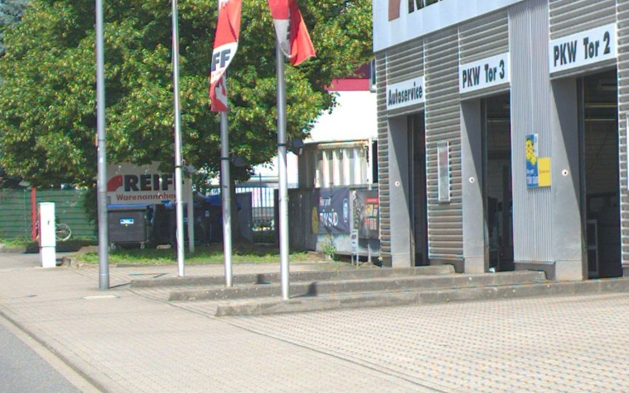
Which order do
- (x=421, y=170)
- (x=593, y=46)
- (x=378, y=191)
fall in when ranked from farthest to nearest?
(x=378, y=191) > (x=421, y=170) > (x=593, y=46)

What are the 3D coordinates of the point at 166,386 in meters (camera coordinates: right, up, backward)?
(-1.18, -1.52, -17.54)

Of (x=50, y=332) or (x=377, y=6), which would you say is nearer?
(x=50, y=332)

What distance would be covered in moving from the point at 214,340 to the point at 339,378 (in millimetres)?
5184

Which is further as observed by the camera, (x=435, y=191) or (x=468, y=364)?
(x=435, y=191)

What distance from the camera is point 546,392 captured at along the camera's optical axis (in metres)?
15.6

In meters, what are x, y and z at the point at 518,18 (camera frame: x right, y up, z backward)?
(3.30, 2.86, -35.41)

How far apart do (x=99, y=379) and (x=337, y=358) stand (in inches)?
84.9

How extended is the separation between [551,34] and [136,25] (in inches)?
684

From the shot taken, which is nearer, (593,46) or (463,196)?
(593,46)

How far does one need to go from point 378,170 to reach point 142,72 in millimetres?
5792

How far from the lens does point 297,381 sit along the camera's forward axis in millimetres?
17735

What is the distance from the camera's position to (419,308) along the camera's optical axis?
2662 cm

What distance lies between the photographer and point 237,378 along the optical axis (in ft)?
59.3

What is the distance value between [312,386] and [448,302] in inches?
424

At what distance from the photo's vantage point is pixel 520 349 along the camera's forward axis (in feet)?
63.4

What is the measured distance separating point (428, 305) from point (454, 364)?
8992mm

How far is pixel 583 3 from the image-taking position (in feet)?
105

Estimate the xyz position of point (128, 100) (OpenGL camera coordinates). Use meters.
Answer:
(-4.19, 2.15, -49.45)

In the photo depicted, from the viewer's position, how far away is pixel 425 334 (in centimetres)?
2206

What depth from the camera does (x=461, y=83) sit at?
38806 mm

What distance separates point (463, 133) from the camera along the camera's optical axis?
3878cm

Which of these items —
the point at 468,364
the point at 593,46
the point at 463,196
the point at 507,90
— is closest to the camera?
the point at 468,364
